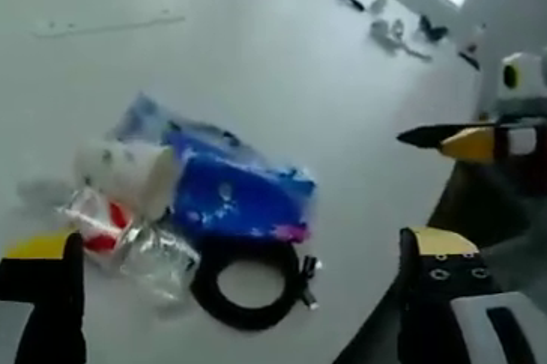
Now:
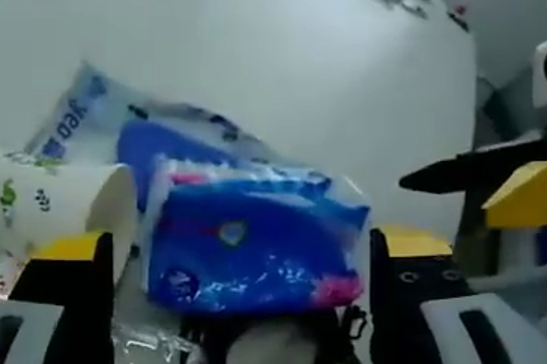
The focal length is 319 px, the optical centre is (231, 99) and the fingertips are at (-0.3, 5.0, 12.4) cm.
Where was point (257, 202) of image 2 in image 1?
[242, 173]
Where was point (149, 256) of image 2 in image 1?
[174, 199]
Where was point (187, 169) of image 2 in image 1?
[201, 154]
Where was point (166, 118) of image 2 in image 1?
[193, 131]
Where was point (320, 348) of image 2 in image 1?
[287, 282]
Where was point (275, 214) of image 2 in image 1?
[254, 182]
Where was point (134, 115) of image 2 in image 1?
[172, 127]
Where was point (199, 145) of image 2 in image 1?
[213, 148]
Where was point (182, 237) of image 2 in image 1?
[196, 190]
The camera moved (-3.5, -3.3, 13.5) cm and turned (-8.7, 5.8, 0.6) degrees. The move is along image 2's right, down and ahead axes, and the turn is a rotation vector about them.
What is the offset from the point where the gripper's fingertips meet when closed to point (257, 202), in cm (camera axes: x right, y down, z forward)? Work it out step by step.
In image 1: (242, 173)
Lens distortion: small
With the camera's turn undone = (242, 173) rotated by (8.7, -5.8, -0.6) degrees = (210, 123)
Parallax in y = 123 - 202 = -79 px
Pixels from centre = 123 - 99 = 24 px
Depth = (focal length · move down - pixels from centre · move ahead) / parallax = (319 · (-3.3) - 24 · 13.5) / (-79) = (-1052.7 - 324) / (-79) = -1376.7 / (-79) = 17.4 cm
Right of the camera ≈ 1.5 cm
Down from the camera ≈ 5.8 cm
From the fingertips = (right, down, depth) - fingertips = (1.5, 5.8, 17.4) - (-0.3, 5.0, 12.4) = (1.8, 0.8, 5.0) cm
Would the fingertips close on that exact spot? no
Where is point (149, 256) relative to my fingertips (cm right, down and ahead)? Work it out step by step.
In image 1: (174, 199)
Lens distortion: too large to triangulate
Estimated depth ≈ 14.9 cm
Right of the camera ≈ -4.3 cm
Down from the camera ≈ 8.2 cm
From the fingertips = (right, down, depth) - fingertips = (-4.3, 8.2, 14.9) - (-0.3, 5.0, 12.4) = (-4.0, 3.2, 2.5) cm
Would the fingertips close on that exact spot? no
